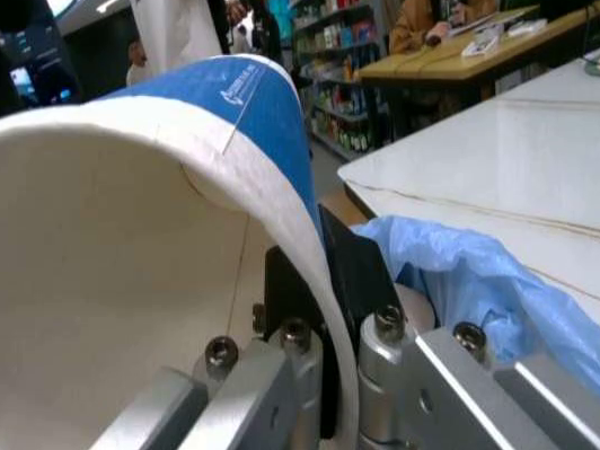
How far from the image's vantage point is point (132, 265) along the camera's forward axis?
161mm

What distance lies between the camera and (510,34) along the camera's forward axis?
1.516m

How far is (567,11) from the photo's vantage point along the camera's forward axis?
1.525 metres

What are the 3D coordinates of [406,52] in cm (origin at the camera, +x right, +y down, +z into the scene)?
(61.6, -75.3, 217.3)

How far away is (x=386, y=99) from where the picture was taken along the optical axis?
2601 millimetres

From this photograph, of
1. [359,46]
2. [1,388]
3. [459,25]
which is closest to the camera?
[1,388]

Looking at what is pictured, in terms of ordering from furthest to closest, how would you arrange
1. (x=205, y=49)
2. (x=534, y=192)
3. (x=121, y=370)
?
(x=205, y=49)
(x=534, y=192)
(x=121, y=370)

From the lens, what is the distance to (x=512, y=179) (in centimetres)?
60.9

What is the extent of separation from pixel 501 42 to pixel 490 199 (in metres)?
1.165

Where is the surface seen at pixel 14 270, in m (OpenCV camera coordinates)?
(-0.102, 0.012, 0.122)

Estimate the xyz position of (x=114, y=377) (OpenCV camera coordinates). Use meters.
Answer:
(-0.081, 0.050, 0.152)

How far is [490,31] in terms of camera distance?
1663 millimetres

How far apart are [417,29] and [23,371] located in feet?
7.866

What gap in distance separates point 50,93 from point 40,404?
229.3cm

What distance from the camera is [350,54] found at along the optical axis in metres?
3.283

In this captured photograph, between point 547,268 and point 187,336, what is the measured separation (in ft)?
1.401

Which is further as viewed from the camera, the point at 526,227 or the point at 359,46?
the point at 359,46

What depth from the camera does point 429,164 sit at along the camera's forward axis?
2.513 feet

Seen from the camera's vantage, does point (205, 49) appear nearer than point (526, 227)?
No

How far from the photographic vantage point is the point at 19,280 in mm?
125

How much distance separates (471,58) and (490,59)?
96 millimetres

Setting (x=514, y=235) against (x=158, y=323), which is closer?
(x=158, y=323)

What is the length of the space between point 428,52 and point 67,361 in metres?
2.047
